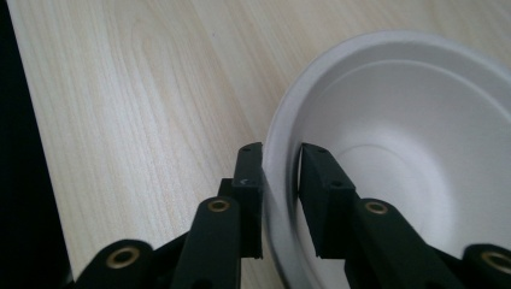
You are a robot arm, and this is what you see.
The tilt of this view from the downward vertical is 16 deg.
